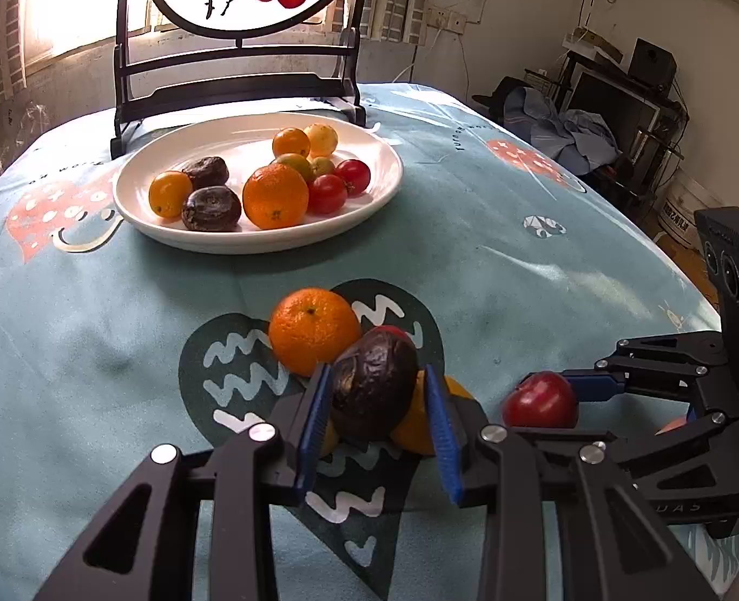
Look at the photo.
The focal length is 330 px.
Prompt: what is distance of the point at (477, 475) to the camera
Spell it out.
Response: Seven centimetres.

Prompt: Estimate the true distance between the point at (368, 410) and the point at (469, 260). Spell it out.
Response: Seventeen centimetres.

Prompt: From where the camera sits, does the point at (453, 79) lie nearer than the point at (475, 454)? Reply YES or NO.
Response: NO.

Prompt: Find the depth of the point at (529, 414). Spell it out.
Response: Fourteen centimetres.

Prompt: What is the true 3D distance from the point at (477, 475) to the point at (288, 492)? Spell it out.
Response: Four centimetres.

